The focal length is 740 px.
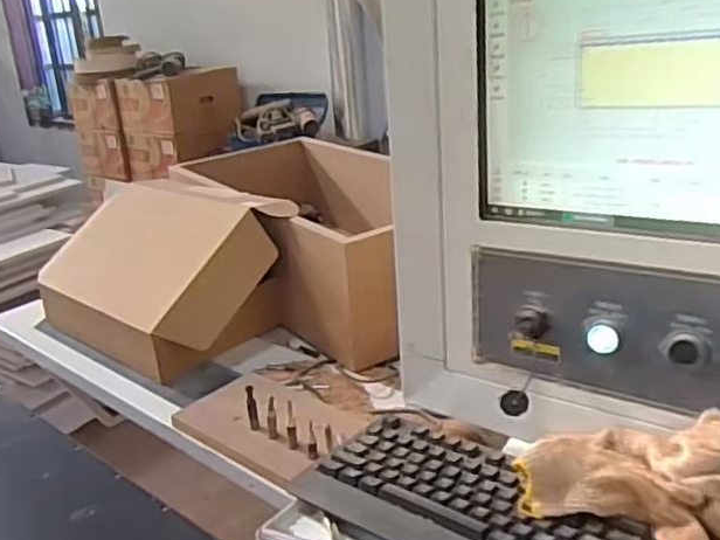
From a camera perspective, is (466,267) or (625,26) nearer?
(625,26)

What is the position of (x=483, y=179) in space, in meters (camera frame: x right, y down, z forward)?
(0.111, -0.083, 0.704)

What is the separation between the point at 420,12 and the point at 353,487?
0.436 m

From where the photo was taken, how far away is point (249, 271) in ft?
3.645

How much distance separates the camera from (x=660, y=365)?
2.131 ft

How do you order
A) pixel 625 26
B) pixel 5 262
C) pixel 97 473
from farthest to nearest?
1. pixel 5 262
2. pixel 97 473
3. pixel 625 26

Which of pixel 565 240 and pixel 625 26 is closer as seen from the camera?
pixel 625 26

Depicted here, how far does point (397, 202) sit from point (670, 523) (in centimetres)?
36.4

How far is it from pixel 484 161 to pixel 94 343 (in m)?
0.714

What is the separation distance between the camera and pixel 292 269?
113.6cm

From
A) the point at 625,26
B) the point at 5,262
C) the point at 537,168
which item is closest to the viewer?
the point at 625,26

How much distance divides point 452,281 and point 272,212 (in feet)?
1.411

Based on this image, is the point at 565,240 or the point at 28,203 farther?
the point at 28,203

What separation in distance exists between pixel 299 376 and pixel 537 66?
57.4 centimetres

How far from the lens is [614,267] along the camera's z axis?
657 millimetres

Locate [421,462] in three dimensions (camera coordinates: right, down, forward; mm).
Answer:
(58, 187, 727)

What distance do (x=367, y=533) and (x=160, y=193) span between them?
719mm

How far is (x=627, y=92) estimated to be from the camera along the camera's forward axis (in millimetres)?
613

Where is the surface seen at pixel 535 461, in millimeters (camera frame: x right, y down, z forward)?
(146, 162, 646)

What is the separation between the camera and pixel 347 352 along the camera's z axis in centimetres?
107.6

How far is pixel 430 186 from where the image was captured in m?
0.732

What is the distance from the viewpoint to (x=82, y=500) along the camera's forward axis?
42.42 inches

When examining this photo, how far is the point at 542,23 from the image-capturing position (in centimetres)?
62.8
